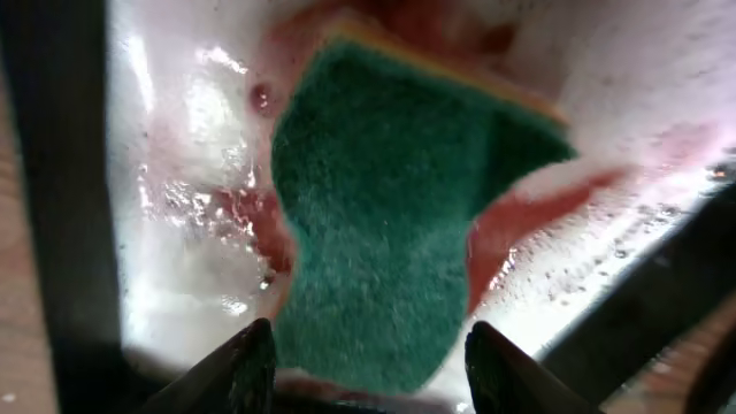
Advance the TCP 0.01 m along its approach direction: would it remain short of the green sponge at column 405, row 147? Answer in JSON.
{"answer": true}
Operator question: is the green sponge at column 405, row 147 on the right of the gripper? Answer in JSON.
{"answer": true}
